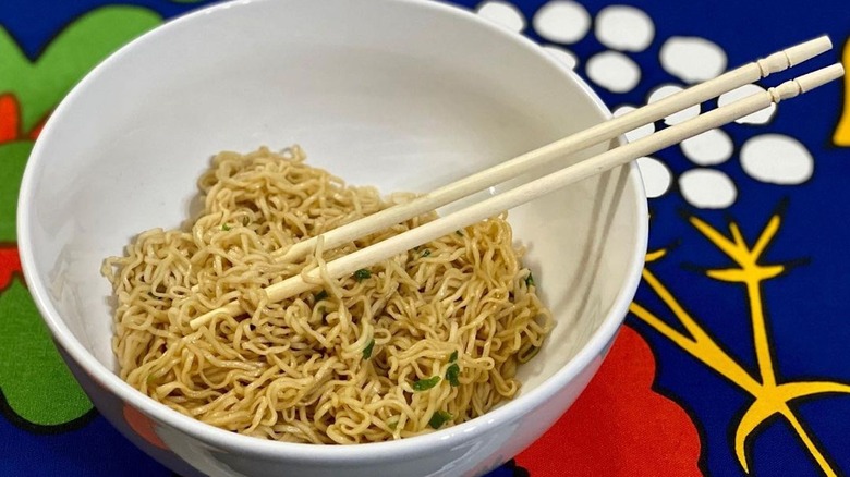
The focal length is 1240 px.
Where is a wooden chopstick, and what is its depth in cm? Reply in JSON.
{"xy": [538, 188], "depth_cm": 36.6}
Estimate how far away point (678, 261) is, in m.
0.433
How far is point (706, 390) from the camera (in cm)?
39.7
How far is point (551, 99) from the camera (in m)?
0.402
